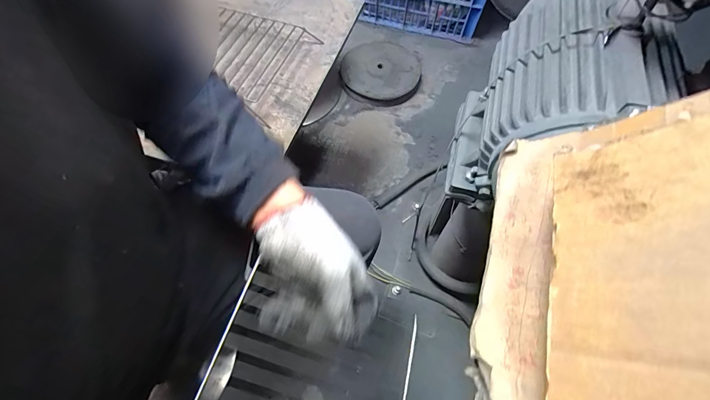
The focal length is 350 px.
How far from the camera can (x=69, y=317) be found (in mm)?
266

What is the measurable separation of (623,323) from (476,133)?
43.9cm

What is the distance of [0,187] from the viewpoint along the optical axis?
0.648ft

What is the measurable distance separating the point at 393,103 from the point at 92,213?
1087 millimetres

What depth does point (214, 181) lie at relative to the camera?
0.366 meters

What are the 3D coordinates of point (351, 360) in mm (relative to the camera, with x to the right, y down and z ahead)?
(-9, 443, 973)

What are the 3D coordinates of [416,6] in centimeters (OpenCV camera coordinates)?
(24.7, -76.9, 140.5)

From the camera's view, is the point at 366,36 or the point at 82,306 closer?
the point at 82,306

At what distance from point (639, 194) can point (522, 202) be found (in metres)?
0.092

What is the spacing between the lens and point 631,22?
350 millimetres

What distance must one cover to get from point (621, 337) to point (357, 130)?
3.638 ft

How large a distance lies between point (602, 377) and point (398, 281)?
2.630 ft

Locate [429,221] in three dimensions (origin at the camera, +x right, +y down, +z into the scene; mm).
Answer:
(198, 58, 939)

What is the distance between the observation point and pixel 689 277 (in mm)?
130

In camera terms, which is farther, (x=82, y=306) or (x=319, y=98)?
(x=319, y=98)

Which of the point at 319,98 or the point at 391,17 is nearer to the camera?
the point at 319,98

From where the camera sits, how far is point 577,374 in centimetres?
14.5

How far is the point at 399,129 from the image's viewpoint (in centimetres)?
120.2

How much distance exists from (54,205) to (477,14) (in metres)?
1.479

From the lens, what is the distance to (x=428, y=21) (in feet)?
4.741

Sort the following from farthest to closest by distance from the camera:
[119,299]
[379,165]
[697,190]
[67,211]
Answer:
1. [379,165]
2. [119,299]
3. [67,211]
4. [697,190]

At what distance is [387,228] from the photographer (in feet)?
3.301

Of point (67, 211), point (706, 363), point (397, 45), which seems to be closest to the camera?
point (706, 363)
